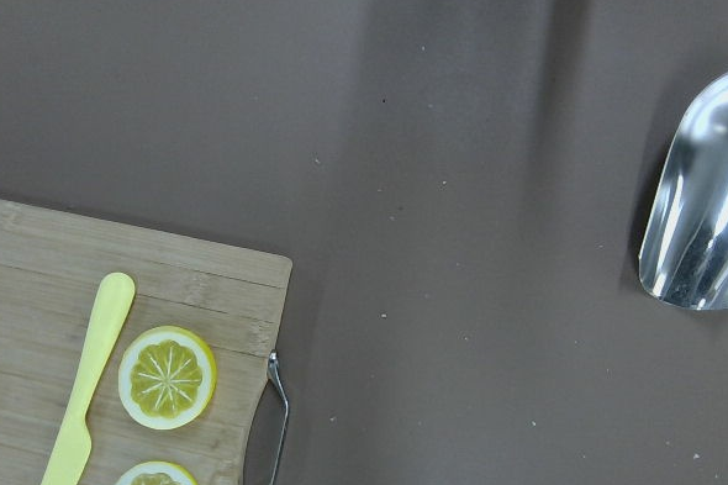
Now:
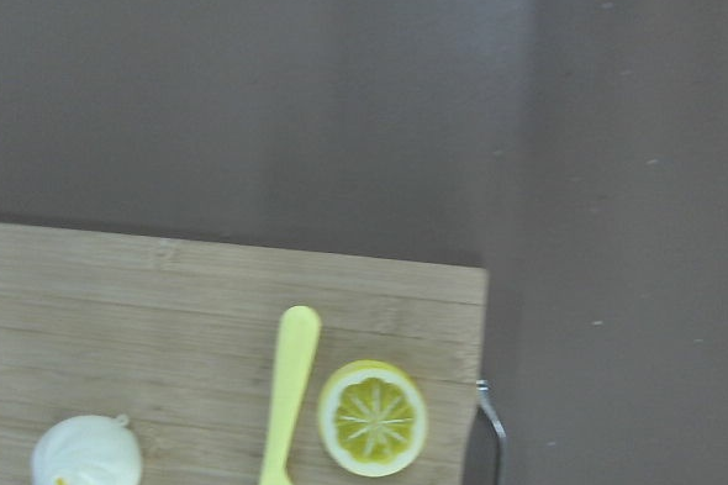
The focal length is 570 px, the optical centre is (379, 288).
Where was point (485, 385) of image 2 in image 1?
[276, 360]
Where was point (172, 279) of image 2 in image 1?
[11, 238]
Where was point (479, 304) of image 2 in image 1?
[278, 287]
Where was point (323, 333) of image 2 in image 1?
[138, 300]
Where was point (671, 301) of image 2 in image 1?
[447, 304]
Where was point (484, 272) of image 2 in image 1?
[286, 259]
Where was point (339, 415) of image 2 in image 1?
[137, 372]
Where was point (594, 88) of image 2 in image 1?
[400, 116]
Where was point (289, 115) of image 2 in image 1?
[139, 108]
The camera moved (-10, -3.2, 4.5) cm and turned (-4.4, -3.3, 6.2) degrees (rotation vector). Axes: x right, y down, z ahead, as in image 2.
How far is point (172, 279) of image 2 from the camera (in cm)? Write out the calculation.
Same point in image 1: (11, 238)
Lens distortion: small
Without the rotation = (11, 238) rotated by (4.4, 3.3, -6.2) degrees = (48, 233)
Shift in x = 48 - 172 = -124 px
Pixels from centre = 48 - 379 = -331 px
Depth = (focal length · move right - pixels from centre · move ahead) / shift = (570 · (-10) - (-331) · 4.5) / (-124) = (-5700 - (-1489.5)) / (-124) = -4210.5 / (-124) = 34.0 cm
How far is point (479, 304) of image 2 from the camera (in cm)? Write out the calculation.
Same point in image 1: (278, 287)
Lens distortion: small
Without the rotation = (278, 287) rotated by (4.4, 3.3, -6.2) degrees = (309, 253)
Shift in x = 309 - 479 = -170 px
Pixels from centre = 309 - 379 = -70 px
Depth = (focal length · move right - pixels from centre · move ahead) / shift = (570 · (-10) - (-70) · 4.5) / (-170) = (-5700 - (-315)) / (-170) = -5385 / (-170) = 31.7 cm
